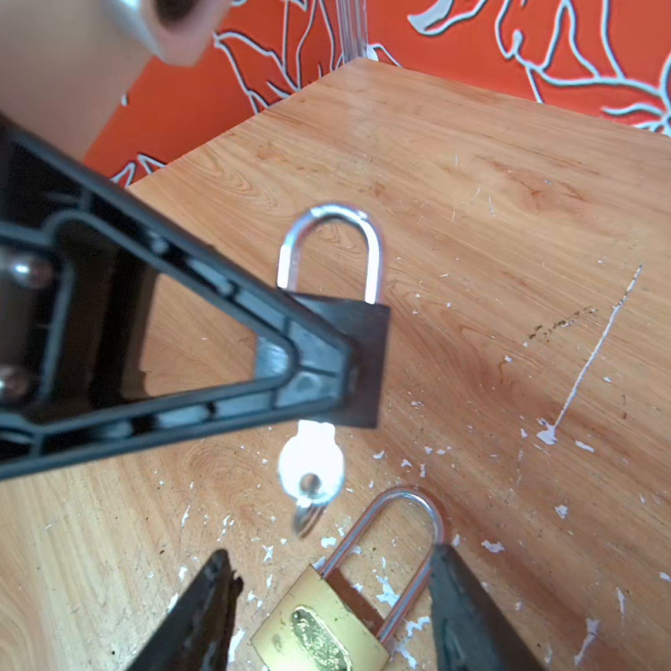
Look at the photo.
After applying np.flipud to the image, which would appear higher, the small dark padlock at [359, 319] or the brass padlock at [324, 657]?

the brass padlock

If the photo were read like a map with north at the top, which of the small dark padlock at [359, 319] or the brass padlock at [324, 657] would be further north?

the small dark padlock

